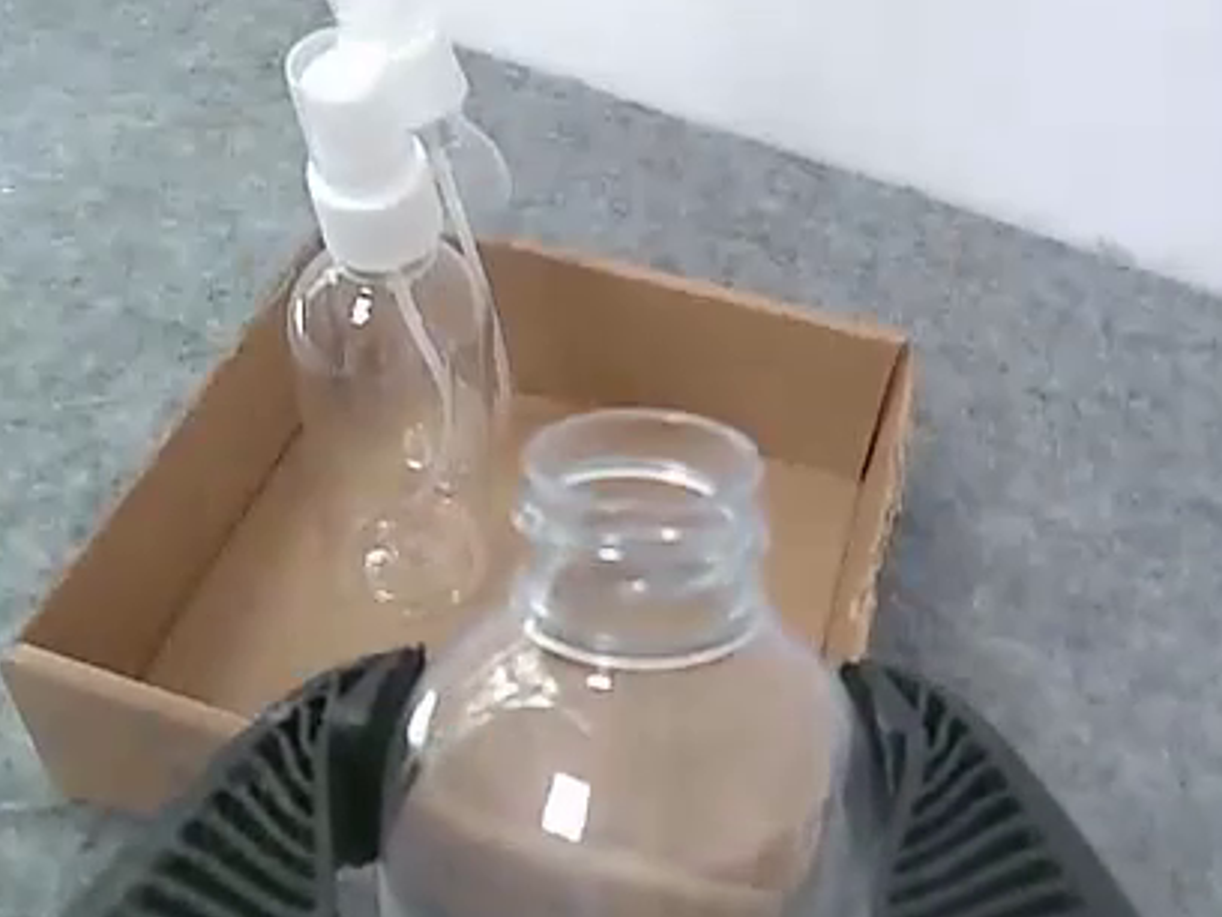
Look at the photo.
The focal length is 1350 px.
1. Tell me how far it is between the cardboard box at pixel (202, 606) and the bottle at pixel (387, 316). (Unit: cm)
Estimated: 10.5 cm.
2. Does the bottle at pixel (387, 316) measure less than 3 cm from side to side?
No
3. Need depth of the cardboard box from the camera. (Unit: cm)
It's about 32.9 cm away.
